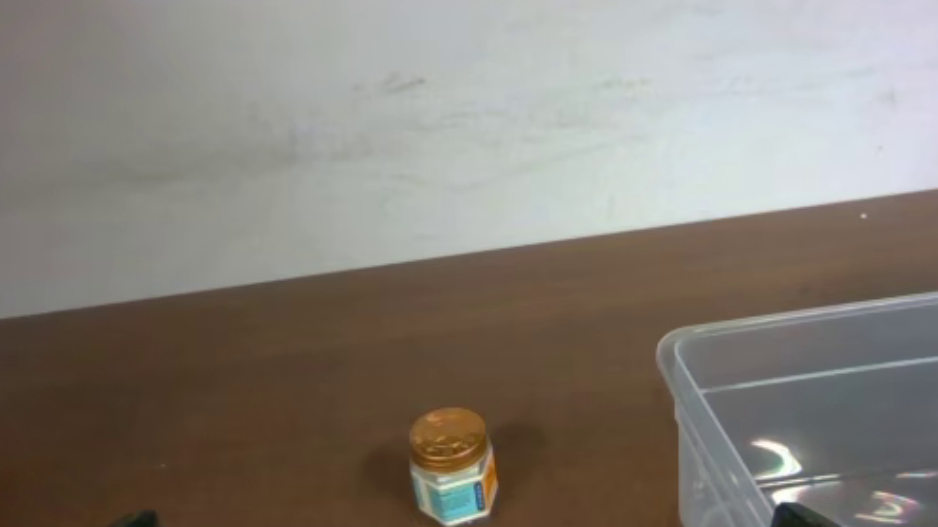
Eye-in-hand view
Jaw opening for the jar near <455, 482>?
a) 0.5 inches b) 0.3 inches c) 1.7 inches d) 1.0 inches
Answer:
c
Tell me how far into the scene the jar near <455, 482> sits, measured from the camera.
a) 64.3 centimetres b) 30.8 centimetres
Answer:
b
